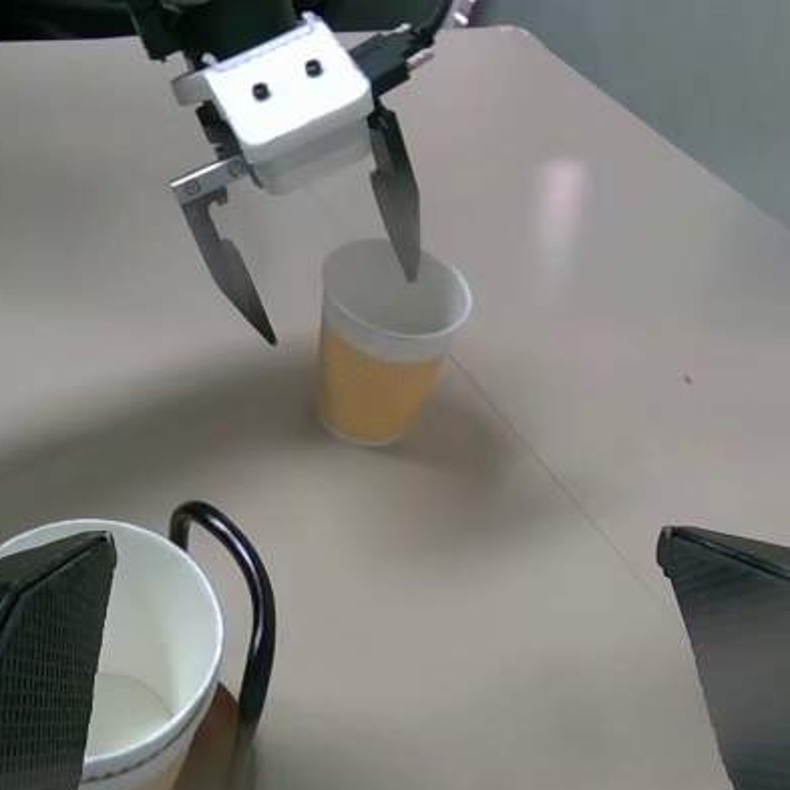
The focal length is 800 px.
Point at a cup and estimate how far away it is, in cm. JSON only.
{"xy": [366, 372], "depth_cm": 38.0}
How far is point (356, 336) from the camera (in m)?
0.364
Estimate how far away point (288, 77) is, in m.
0.239
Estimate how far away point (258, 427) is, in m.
0.413
